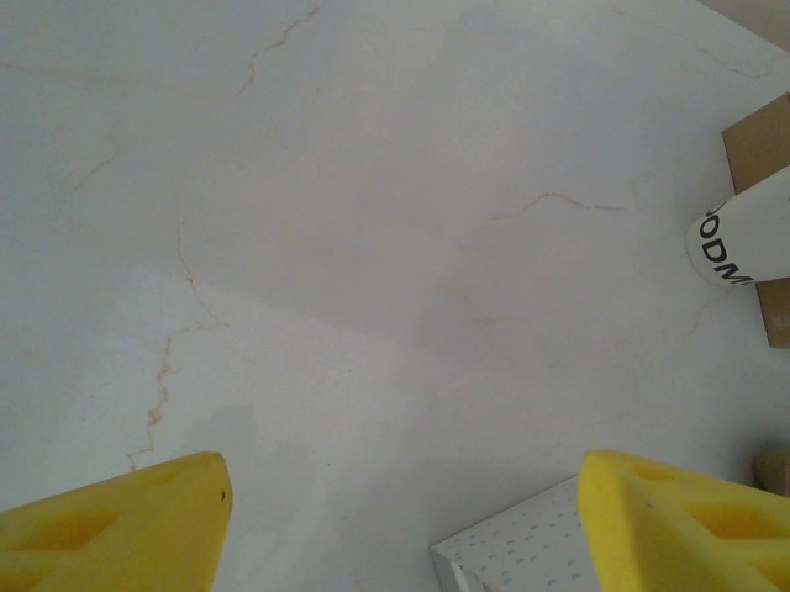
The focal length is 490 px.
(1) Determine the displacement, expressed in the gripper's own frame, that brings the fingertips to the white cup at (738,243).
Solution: 0.247m right, then 0.046m down, then 0.265m forward
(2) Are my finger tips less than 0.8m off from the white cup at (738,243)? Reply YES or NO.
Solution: YES
